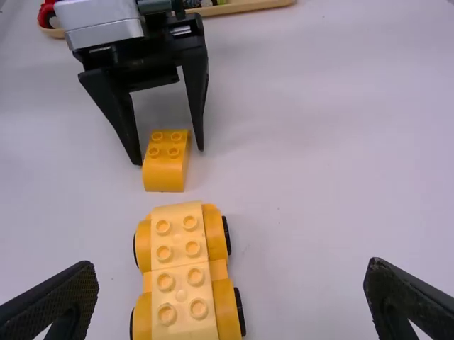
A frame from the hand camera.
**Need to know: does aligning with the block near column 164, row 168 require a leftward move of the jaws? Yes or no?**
Yes

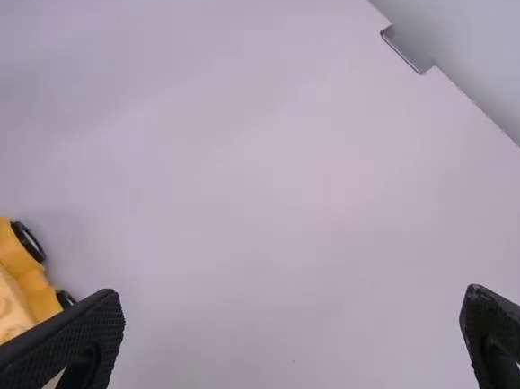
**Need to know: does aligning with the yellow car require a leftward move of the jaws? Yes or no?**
Yes

